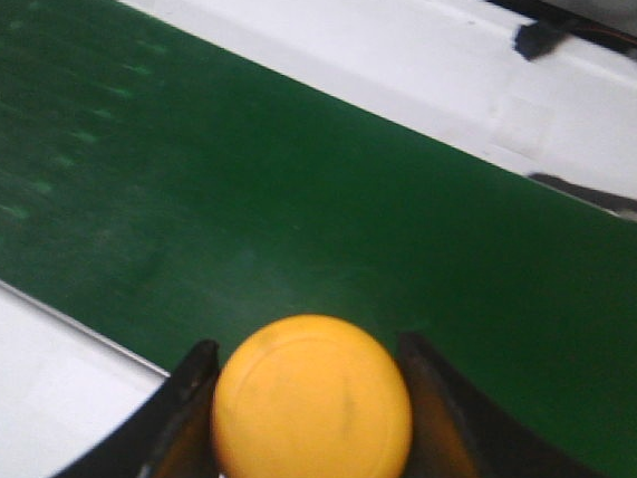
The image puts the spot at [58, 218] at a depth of 24 cm.
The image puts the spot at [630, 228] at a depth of 24 cm.
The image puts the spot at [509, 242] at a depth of 24 cm.
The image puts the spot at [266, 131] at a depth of 26 cm.
